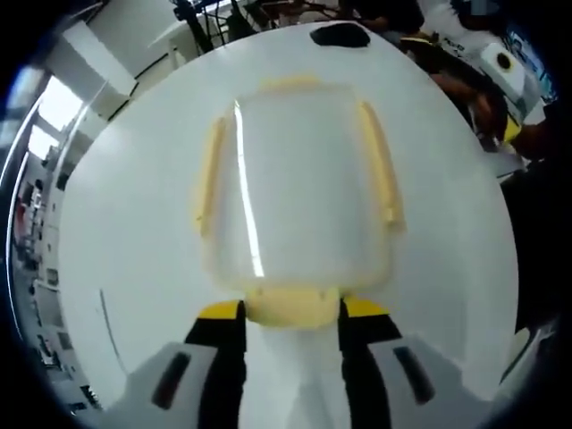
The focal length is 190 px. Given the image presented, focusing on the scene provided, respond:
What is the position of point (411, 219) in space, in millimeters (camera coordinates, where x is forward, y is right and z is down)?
(126, 96, 4)

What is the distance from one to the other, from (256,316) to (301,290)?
0.032 meters

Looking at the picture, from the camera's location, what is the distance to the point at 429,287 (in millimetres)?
109

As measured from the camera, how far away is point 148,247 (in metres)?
0.163

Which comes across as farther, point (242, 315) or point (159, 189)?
point (159, 189)

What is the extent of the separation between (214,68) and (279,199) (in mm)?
280

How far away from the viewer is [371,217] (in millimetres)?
130

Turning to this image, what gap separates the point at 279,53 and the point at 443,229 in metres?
0.312

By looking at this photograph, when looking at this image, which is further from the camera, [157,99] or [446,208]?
[157,99]

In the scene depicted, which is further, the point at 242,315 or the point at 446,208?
the point at 446,208

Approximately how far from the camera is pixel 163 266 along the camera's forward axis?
154 mm

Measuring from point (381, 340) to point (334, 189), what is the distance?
10.9cm

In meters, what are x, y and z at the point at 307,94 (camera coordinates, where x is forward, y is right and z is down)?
(0.172, 0.019, -0.129)

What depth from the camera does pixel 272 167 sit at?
0.509 ft

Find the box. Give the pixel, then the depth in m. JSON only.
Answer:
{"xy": [299, 192], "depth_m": 0.145}

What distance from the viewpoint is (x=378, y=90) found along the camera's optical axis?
162 millimetres

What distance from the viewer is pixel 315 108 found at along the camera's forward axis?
0.164 metres

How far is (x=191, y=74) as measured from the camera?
0.246m
